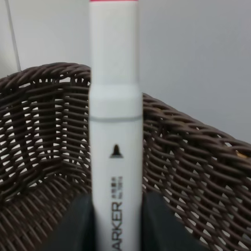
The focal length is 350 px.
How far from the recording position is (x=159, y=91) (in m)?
0.382

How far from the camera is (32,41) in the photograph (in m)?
0.506

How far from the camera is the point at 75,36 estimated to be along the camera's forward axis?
43.3 cm

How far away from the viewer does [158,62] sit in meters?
0.369

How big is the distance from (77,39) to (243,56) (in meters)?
0.210

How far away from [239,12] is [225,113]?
9.3 centimetres

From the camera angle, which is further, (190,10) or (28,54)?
(28,54)

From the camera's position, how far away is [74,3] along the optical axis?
0.411 meters

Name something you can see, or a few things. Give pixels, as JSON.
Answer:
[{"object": "deep dark olive-brown wicker basket", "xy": [9, 173]}]

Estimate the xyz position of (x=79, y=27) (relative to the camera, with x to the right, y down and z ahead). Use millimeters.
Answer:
(-56, -119, 423)

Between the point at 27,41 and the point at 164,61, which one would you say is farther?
the point at 27,41

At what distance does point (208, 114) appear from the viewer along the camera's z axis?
1.150 feet

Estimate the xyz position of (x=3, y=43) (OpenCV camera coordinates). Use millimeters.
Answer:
(-201, -135, 570)

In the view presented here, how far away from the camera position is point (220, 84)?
0.330 m

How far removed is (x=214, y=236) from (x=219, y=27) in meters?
0.173

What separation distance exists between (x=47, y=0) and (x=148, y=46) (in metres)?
0.160

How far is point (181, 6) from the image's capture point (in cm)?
32.6

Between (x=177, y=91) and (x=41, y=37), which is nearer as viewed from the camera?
(x=177, y=91)
